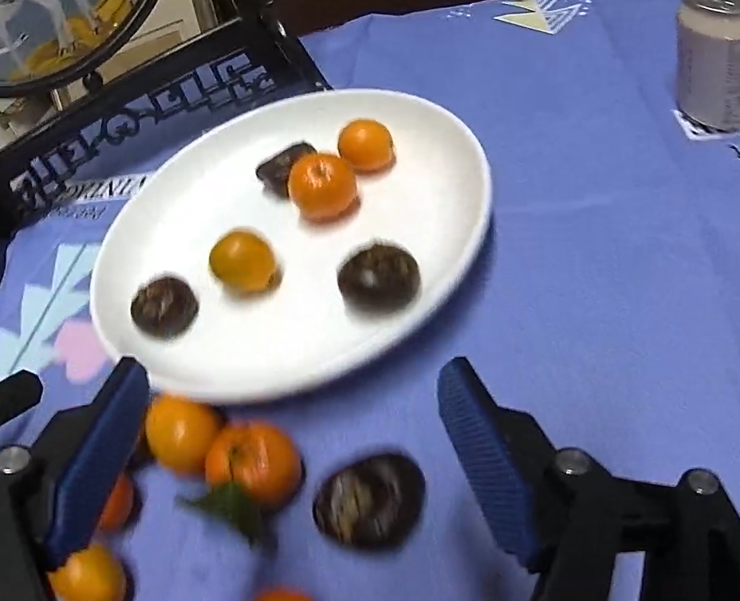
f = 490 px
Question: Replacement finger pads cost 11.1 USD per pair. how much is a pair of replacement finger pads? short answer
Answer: 11.1 USD per pair

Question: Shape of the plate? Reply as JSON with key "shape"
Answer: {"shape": "oval"}

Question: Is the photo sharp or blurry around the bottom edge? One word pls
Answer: Blurry

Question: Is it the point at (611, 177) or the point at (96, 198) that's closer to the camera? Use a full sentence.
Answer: Of the point at (611, 177) and the point at (96, 198), nearest the camera position is the point at (611, 177).

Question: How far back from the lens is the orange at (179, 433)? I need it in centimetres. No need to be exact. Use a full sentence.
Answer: From the lens, the orange at (179, 433) is about 20 centimeters away.

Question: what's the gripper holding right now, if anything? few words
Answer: Nothing, jaws are open

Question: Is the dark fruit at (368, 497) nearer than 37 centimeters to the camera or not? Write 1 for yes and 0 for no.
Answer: 1

